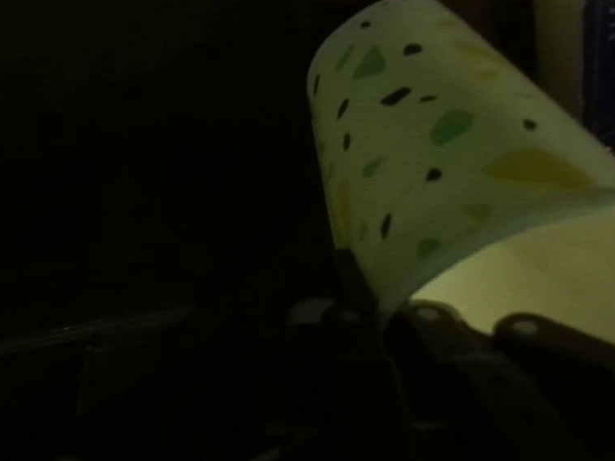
What's the depth to the spot at (36, 342) (centimeters)? Digits only. Answer: 33.8
How much distance lies between the spot at (429, 2) and the spot at (422, 102), point to point (centimeters)? Digits only. Answer: 5.7
What's the front-to-back distance from the spot at (422, 102) to the spot at (546, 282), relative to the camera (centimeters)? Digits only. Answer: 3.1
